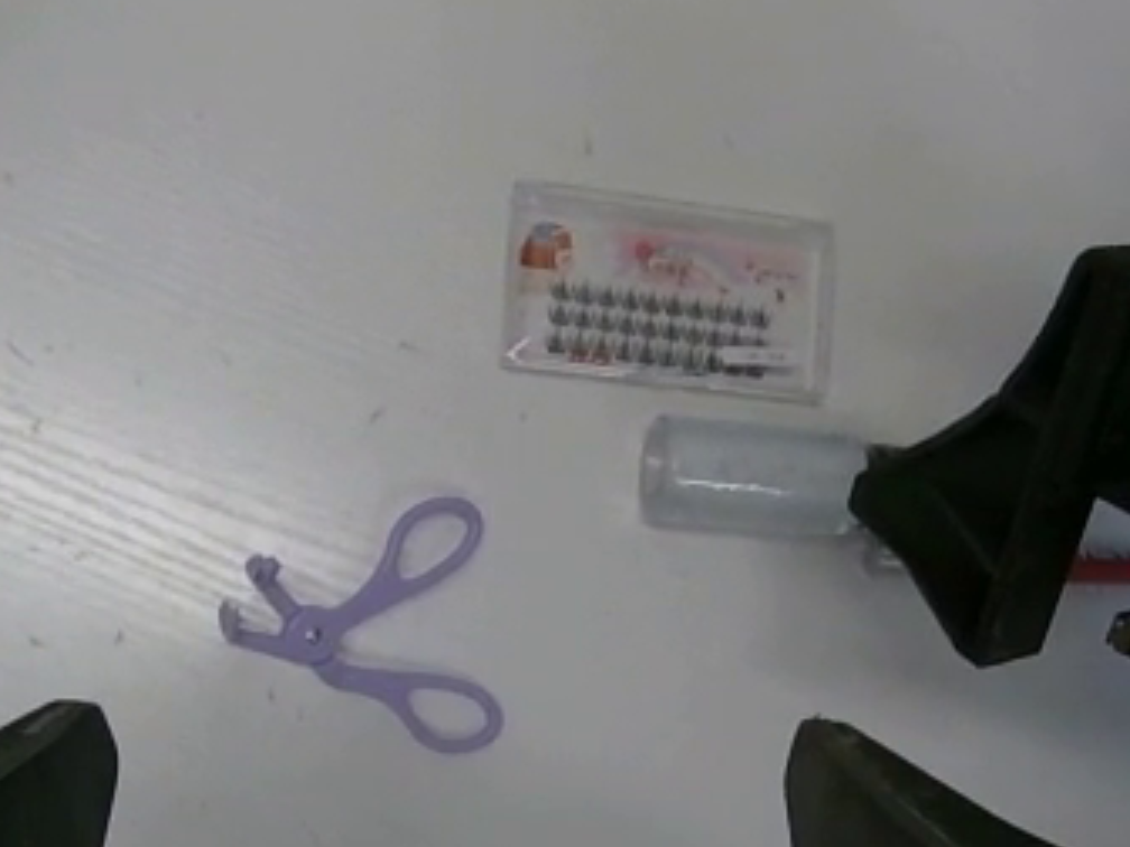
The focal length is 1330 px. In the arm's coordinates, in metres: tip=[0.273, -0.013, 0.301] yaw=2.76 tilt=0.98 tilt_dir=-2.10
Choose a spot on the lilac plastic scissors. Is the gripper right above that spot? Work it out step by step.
Lilac plastic scissors: pixel (311, 636)
Where the gripper would land: (288, 706)
Error right in the image ≈ 0.007 m
Error up in the image ≈ 0.022 m
Image right, in the arm's axes = (cos(yaw), sin(yaw)) = (cos(2.76), sin(2.76)) = (-0.928, 0.372)
Image up, in the arm's axes = (-sin(yaw), cos(yaw)) = (-0.372, -0.928)
Move = error right · image right + error up · image up = 0.007 · (-0.928, 0.372) + 0.022 · (-0.372, -0.928) = (-0.015, -0.018) m
Target = tip + move = (0.273, -0.013) + (-0.015, -0.018) = (0.258, -0.031) m
Length of the move = √((-0.015)² + (-0.018)²) = 0.023 m
Lined up (within 0.02 m)? 0.023 ≥ 0.02, so no
